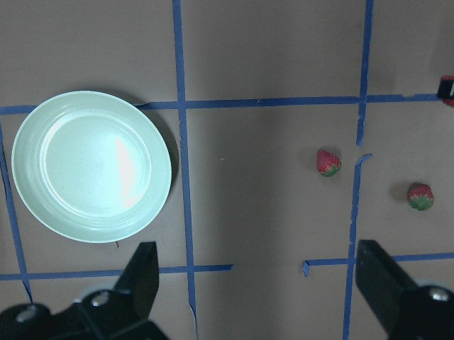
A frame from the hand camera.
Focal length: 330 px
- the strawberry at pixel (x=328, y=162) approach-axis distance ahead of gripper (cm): 27.4
